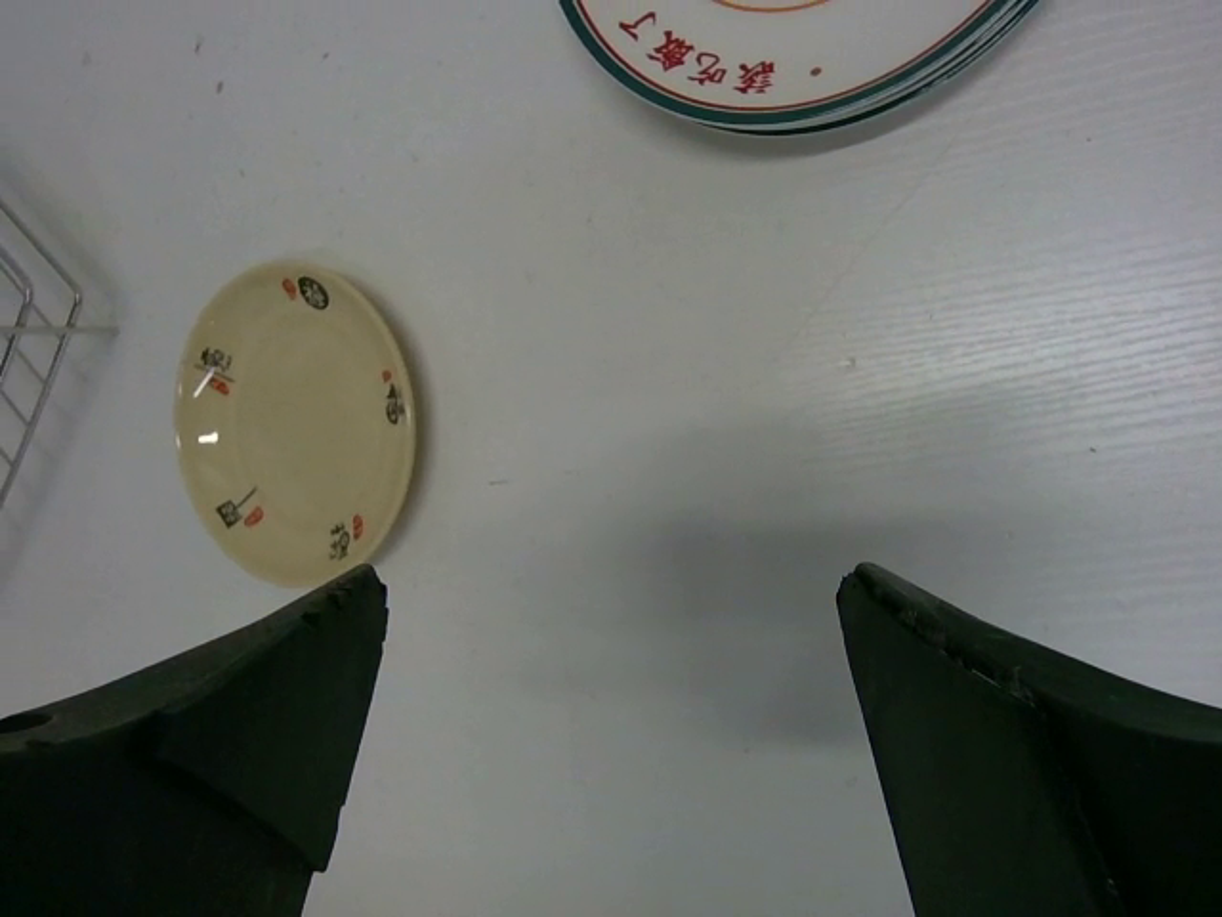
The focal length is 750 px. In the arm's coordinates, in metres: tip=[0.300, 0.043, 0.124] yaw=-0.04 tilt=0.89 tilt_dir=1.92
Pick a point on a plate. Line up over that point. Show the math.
Plate: at (294, 405)
Where the gripper would land: (775, 514)
Gap right in the picture ≈ -0.229 m
Gap up in the picture ≈ 0.046 m
Picture right, in the arm's axes = (cos(yaw), sin(yaw)) = (cos(-0.04), sin(-0.04)) = (0.999, -0.040)
Picture up, in the arm's axes = (-sin(yaw), cos(yaw)) = (0.040, 0.999)
Move = gap right × picture right + gap up × picture up = -0.229 × (0.999, -0.040) + 0.046 × (0.040, 0.999) = (-0.227, 0.055) m
New position = tip + move = (0.300, 0.043) + (-0.227, 0.055) = (0.073, 0.098) m
Distance to move = √((-0.227)² + 0.055²) = 0.234 m
Lined up to begin with (within 0.02 m)? 0.234 ≥ 0.02, so no
